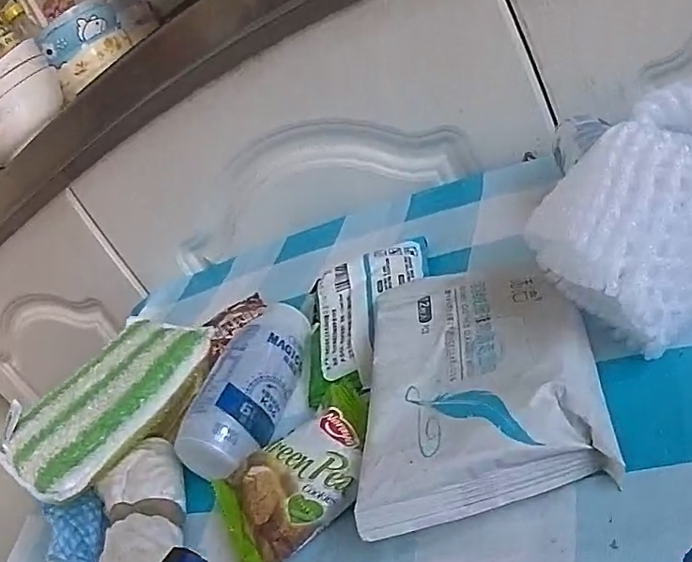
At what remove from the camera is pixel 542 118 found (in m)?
0.384

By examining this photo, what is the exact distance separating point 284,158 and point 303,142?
0.022m

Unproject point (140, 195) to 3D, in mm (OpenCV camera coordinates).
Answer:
(-187, -82, 501)

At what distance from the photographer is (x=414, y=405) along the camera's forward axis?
0.211 m

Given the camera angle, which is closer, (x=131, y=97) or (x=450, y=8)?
(x=450, y=8)

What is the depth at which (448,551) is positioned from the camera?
0.585ft

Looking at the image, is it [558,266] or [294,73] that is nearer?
[558,266]

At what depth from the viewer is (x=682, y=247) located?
0.173 meters

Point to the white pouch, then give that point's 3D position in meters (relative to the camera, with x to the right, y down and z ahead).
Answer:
[475, 406], at (0.044, 0.043, 0.191)

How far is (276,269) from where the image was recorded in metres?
0.441

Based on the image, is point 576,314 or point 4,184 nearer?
point 576,314

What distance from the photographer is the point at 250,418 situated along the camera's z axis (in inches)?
9.98

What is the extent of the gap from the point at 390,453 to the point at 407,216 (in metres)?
0.239

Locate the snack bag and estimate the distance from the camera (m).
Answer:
(289, 486), 0.214 m

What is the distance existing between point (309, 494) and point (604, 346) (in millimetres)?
132

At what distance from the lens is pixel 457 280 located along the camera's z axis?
0.280 m

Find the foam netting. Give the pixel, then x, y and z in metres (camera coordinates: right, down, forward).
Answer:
(665, 220), at (0.105, -0.024, 0.174)

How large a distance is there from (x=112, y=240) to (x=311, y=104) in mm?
249

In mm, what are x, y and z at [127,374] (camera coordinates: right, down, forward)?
(-118, 45, 291)

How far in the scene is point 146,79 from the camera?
405 millimetres
